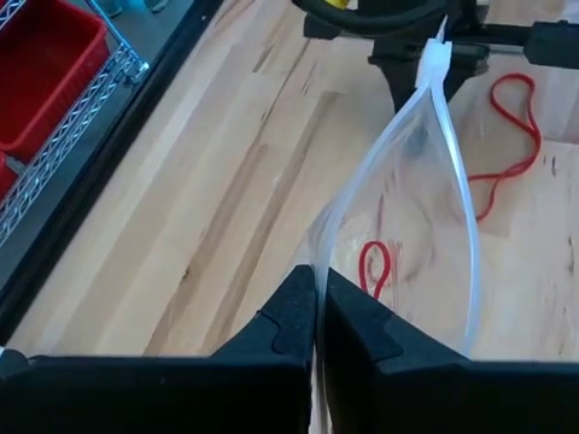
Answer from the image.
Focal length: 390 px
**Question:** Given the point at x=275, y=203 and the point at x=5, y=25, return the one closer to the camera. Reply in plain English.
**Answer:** It looks like the point at x=275, y=203 is nearer.

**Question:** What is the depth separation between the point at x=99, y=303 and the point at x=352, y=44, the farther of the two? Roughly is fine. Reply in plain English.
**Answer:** About 2 in further away.

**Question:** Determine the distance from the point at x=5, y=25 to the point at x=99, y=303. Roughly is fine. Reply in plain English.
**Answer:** About 50 in.

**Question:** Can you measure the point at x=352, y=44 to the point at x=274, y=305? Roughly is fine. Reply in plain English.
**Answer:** ~15 in

